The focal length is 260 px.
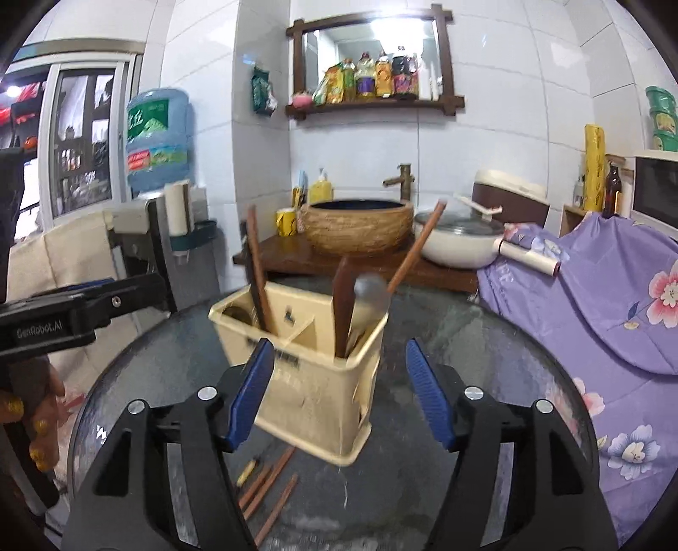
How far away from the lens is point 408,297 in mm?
554

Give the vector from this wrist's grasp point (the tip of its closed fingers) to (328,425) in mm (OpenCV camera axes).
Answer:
(-10, 91, 62)

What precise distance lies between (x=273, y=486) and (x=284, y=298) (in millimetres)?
197

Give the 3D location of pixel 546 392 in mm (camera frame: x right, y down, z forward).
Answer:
(296, 170, 255)

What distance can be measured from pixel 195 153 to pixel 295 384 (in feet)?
3.309

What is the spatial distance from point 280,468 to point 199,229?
0.778 meters

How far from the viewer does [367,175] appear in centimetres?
106.3

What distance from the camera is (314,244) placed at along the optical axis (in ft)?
2.756

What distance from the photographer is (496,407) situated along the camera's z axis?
64 millimetres

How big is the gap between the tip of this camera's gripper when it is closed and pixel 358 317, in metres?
0.070

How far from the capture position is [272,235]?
1.094 metres

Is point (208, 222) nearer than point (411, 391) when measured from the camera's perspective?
No

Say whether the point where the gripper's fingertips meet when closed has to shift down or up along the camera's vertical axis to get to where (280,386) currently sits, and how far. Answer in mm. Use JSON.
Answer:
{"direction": "down", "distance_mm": 56}

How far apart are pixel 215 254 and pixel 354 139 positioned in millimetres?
758

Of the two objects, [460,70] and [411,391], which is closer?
[411,391]

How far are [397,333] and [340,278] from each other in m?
0.305

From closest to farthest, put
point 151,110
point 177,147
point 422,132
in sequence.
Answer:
point 151,110 < point 177,147 < point 422,132

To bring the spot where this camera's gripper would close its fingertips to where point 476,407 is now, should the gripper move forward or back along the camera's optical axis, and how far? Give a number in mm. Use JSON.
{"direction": "back", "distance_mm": 64}

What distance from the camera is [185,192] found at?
68.5cm

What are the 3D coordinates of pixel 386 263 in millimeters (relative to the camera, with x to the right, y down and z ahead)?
(136, -29, 740)

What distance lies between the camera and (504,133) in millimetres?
796

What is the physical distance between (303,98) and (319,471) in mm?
1191

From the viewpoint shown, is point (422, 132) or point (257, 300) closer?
point (257, 300)

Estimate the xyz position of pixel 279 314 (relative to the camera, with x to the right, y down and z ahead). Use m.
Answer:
(-0.060, 0.042, 0.258)

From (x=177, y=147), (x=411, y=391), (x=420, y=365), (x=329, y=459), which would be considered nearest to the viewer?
(x=420, y=365)

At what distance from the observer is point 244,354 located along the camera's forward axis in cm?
20.4

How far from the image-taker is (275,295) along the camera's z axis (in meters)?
0.255
